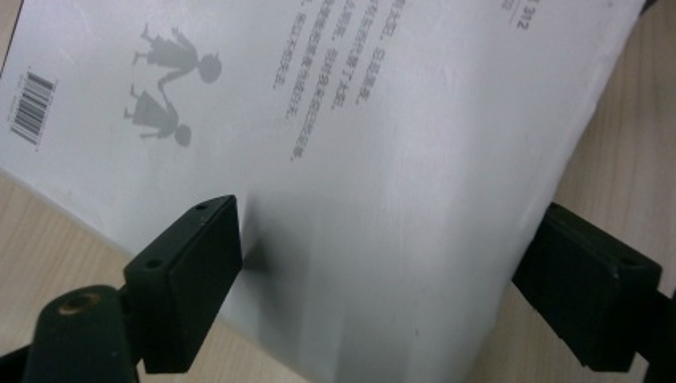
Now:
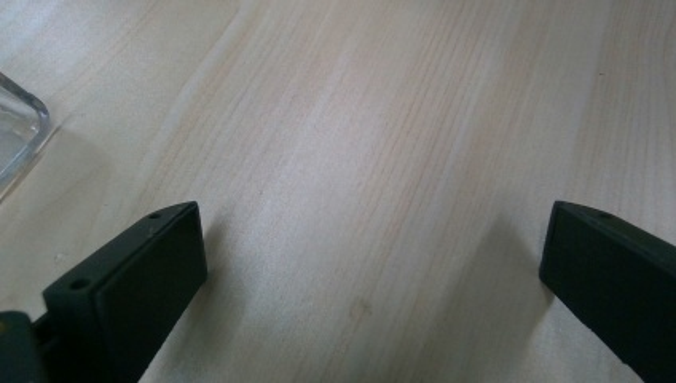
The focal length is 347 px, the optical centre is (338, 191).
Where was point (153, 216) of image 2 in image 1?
on the gripper
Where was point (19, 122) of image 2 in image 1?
out of view
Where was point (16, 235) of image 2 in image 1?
out of view
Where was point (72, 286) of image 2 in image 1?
on the gripper
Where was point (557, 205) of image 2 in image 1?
on the gripper
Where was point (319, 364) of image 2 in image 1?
out of view
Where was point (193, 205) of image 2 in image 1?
on the gripper
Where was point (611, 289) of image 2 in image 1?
on the gripper
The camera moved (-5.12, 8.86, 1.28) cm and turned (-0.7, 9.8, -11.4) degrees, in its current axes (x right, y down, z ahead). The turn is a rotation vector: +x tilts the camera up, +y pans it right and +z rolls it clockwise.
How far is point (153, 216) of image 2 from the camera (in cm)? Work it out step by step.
Same point in image 1: it moves with the camera, so can't triangulate
Estimated depth: about 7.6 cm
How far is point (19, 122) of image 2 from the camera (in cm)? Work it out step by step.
Same point in image 1: out of view, so can't triangulate
Estimated depth: about 11.0 cm
